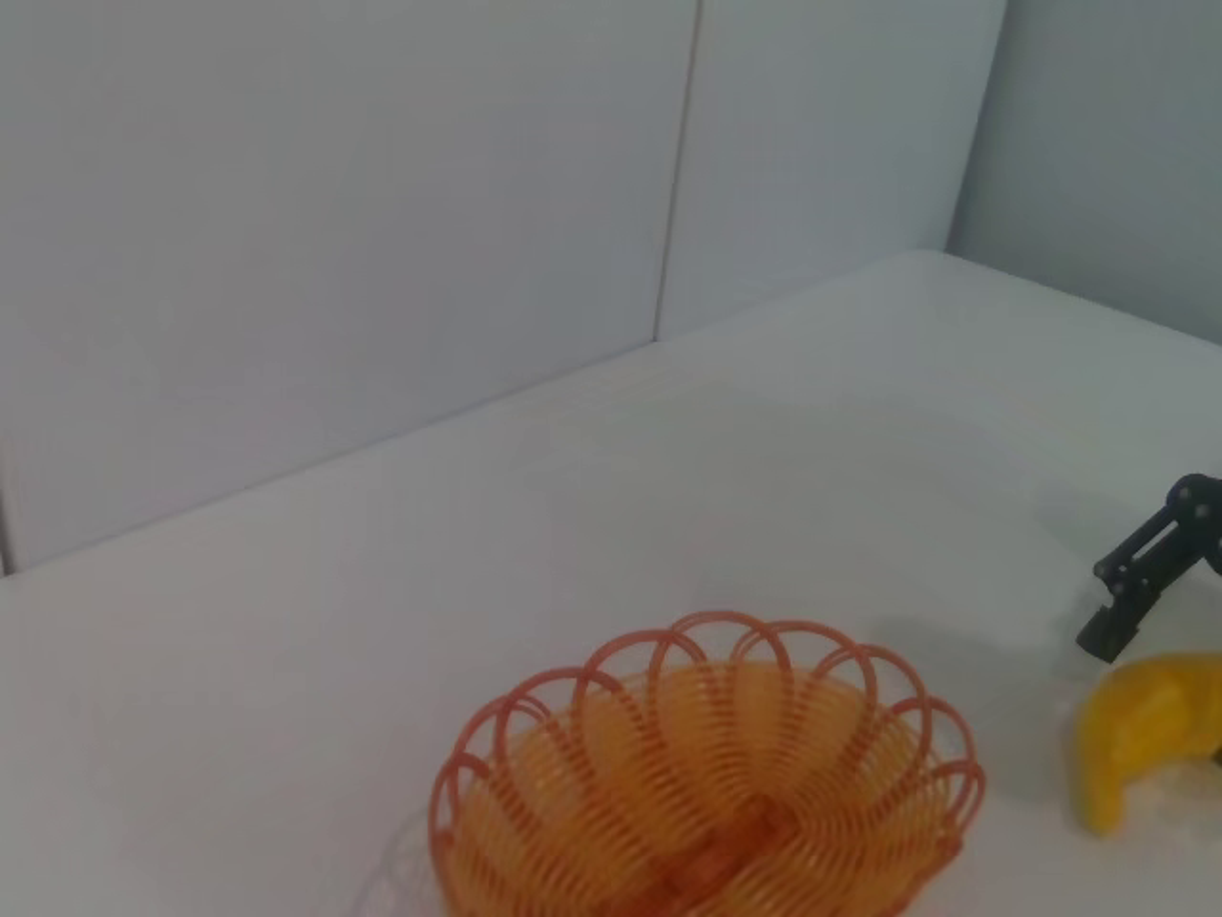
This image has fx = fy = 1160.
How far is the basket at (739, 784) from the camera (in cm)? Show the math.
True size: about 15.7 cm
Edges: (445, 764), (978, 764)
Apparent size = 978 - 445 = 533 px
Distance from the camera = focal length * true size / apparent size = 1160 * 15.7 / 533 = 34.2 cm
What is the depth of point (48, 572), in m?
0.467
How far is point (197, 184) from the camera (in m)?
0.446
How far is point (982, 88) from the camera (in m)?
0.906
